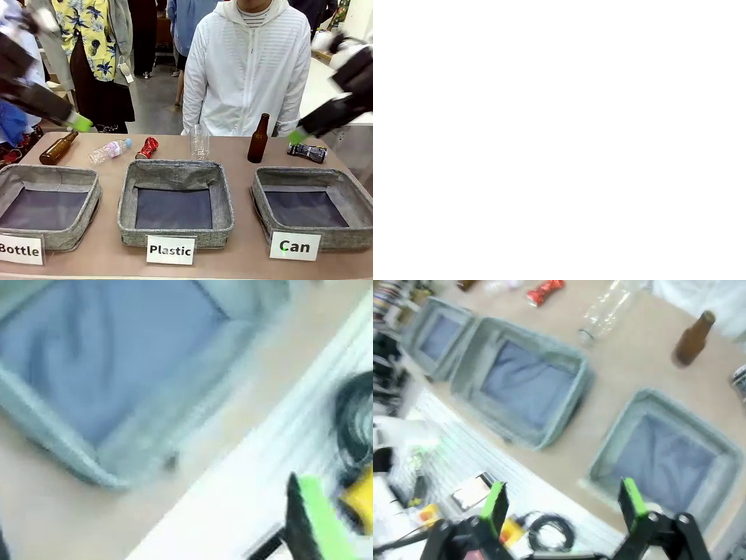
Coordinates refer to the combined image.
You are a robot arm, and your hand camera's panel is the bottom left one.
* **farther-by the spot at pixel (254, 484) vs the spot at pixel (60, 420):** 21.7 cm
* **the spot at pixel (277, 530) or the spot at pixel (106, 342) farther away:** the spot at pixel (277, 530)
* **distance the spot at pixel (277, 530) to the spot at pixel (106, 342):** 34.5 cm
